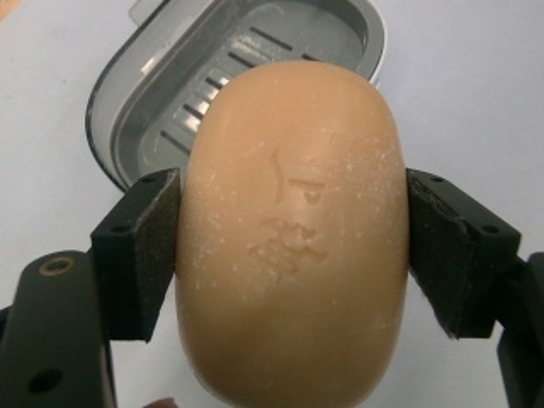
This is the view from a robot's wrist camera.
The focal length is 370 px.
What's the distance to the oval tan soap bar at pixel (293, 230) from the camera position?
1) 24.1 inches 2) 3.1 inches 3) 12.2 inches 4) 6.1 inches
2
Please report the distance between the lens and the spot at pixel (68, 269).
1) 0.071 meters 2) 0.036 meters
1
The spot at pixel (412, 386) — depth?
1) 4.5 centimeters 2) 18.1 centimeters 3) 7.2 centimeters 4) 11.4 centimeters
2
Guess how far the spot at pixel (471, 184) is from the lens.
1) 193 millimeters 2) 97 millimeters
1
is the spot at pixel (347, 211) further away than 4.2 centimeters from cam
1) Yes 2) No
1
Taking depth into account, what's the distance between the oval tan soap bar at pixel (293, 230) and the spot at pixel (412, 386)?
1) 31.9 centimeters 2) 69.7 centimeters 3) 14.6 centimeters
3
